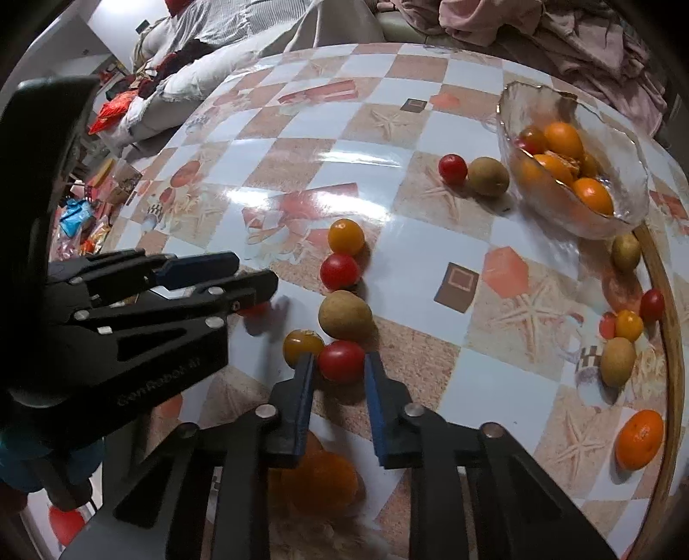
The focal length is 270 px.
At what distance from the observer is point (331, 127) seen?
0.204 meters

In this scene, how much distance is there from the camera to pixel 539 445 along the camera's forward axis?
0.094 metres

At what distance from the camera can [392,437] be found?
0.071 m

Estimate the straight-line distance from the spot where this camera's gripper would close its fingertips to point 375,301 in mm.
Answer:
41

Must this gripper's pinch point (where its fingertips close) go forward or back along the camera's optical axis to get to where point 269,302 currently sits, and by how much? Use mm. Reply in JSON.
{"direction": "forward", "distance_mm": 35}

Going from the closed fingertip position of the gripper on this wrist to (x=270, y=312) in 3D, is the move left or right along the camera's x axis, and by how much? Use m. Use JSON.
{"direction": "left", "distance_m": 0.043}

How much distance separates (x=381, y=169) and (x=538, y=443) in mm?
202

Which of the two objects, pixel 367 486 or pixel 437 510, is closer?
pixel 437 510

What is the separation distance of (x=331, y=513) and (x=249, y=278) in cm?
12.8

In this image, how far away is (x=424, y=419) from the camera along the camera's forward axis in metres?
0.073

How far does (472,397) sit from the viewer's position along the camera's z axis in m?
0.115

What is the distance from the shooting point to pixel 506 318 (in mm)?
122

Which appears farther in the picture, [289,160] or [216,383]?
[289,160]

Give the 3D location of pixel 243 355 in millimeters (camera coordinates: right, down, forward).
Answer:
(-60, 39, 157)

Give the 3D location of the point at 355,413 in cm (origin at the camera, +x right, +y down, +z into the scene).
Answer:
(0.9, 6.3, 12.9)

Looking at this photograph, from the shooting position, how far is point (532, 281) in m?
0.123

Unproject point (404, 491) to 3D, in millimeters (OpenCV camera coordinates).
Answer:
(35, 104, 108)

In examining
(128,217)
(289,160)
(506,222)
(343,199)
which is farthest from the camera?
(128,217)

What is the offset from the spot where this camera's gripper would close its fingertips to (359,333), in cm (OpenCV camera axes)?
(1.0, -1.7, 0.1)

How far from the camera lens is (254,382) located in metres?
0.150

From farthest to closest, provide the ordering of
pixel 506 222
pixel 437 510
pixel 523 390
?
pixel 506 222 → pixel 523 390 → pixel 437 510

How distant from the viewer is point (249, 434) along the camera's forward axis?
0.066m

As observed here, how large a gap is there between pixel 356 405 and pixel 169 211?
264 millimetres

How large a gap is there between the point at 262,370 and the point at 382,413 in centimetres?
9.3

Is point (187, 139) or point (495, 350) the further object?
point (187, 139)

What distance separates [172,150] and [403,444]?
0.435 m

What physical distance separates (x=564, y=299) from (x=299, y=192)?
194 millimetres
